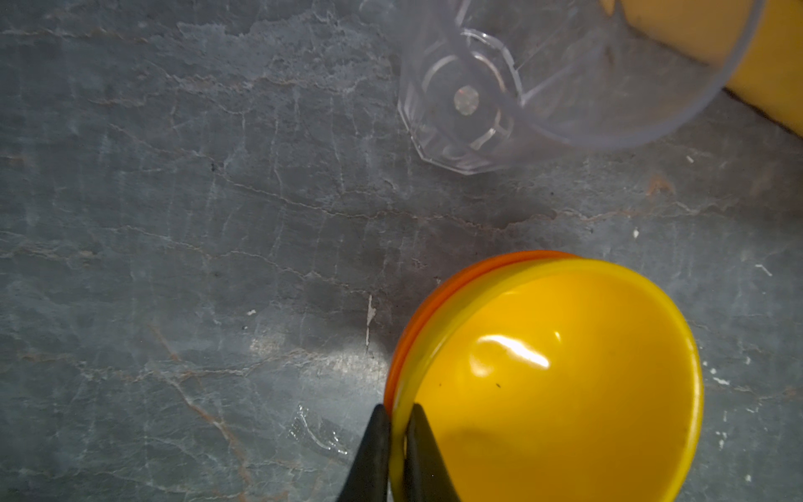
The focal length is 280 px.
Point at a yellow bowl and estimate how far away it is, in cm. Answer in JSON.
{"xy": [548, 363], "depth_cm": 13.5}
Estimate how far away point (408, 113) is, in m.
0.143
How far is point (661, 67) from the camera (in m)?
0.159
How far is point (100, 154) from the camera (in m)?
0.126
